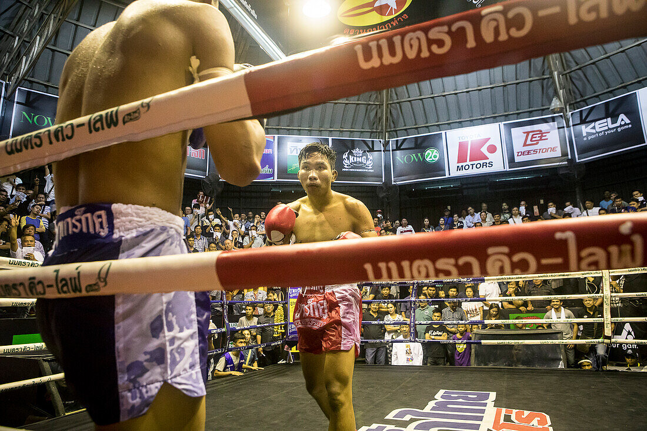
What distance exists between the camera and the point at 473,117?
13.6 meters

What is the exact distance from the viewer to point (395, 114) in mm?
14438

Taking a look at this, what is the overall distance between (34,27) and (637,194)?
1321cm

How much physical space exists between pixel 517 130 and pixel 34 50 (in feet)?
39.8

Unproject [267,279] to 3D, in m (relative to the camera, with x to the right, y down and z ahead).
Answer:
(-0.09, 0.10, 0.66)

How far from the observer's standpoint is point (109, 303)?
759 mm

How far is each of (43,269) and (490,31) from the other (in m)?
0.87

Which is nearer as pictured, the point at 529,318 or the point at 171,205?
the point at 171,205

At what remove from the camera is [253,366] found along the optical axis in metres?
5.09

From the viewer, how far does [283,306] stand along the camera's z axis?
5.63 meters

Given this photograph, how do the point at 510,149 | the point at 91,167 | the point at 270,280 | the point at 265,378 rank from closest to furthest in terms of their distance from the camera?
1. the point at 270,280
2. the point at 91,167
3. the point at 265,378
4. the point at 510,149

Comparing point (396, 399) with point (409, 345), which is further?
point (409, 345)

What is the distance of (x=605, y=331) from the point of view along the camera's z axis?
4.02 metres

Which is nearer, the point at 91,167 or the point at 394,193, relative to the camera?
the point at 91,167

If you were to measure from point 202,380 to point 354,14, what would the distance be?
8.57 m

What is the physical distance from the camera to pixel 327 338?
2012mm

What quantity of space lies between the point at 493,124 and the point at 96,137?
496 inches

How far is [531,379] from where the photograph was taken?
3.76 metres

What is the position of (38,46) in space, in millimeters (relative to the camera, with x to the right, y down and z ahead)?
(-6103, -3615, 8773)

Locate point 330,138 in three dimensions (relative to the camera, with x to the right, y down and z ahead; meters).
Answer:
(0.21, -2.43, 12.91)

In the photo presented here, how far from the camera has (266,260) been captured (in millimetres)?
659

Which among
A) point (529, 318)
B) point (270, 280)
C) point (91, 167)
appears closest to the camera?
point (270, 280)

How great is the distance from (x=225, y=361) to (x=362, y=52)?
470cm
